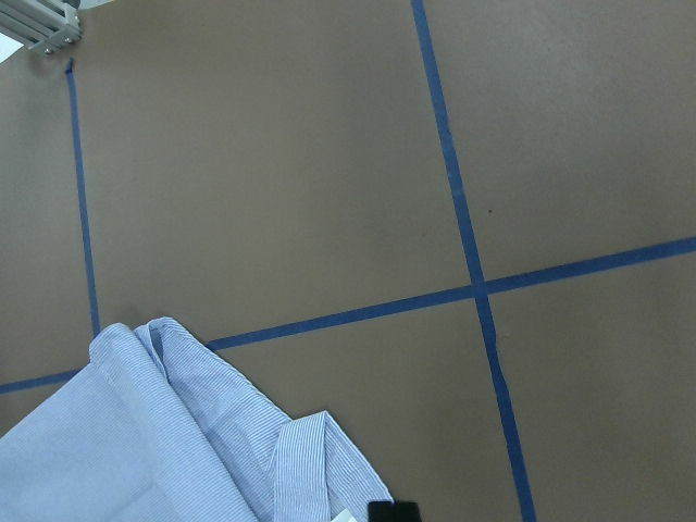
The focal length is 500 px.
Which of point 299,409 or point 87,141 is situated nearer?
point 299,409

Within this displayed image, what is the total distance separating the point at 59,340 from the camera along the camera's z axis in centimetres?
54.5

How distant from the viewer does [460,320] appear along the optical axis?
1.276ft

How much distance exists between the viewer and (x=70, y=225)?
1.822 ft

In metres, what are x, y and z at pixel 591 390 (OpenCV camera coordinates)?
(0.169, 0.092, 0.351)

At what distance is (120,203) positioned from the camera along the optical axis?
0.531 metres

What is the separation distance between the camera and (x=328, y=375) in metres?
0.425

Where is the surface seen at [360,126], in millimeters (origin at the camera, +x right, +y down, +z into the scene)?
(10, -115, 437)

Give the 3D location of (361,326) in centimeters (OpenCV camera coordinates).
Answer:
(1.0, 5.6, 41.8)

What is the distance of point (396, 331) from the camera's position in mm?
407

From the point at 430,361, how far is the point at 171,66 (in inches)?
15.64

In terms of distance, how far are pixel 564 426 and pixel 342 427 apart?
17.1 cm

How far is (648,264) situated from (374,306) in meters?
0.201

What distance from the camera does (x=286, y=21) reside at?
1.561ft

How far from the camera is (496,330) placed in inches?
14.90

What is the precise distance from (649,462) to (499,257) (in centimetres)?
16.9

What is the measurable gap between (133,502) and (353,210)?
1.144ft

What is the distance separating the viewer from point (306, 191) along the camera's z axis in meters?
0.450

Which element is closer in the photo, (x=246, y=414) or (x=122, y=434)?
(x=246, y=414)

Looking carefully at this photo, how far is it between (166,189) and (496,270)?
332 mm

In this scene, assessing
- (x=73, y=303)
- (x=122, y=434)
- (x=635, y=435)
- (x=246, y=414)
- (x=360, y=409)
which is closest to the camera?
(x=635, y=435)

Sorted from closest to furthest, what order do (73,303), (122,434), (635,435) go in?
(635,435) < (122,434) < (73,303)

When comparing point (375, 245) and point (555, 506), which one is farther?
point (375, 245)
